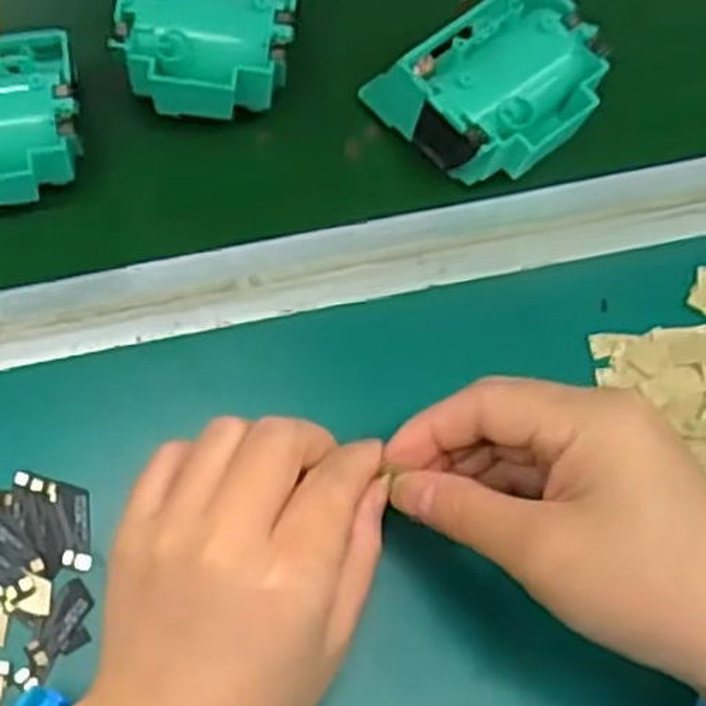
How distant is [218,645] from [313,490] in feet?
0.194

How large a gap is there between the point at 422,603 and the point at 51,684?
5.89 inches

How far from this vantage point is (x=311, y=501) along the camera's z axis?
0.948 ft

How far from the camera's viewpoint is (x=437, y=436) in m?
0.324

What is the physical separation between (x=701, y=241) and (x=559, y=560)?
0.200m

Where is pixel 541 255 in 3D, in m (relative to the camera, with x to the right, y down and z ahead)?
(0.077, -0.038, 0.426)

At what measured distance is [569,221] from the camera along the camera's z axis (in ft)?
1.425

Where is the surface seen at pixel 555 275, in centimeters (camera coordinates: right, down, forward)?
(8.2, -2.9, 42.1)

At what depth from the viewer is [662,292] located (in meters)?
0.426

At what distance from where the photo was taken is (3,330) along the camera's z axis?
0.376 m

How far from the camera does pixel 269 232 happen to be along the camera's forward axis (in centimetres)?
42.5

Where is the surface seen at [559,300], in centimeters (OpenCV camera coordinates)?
(8.3, -1.9, 41.7)

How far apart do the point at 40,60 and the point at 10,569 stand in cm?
21.2

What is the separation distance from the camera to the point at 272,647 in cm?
26.8

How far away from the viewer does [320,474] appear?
30.1cm

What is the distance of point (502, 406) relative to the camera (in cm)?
31.0

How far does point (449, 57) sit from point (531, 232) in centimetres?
8.0

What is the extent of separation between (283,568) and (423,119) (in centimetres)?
22.6
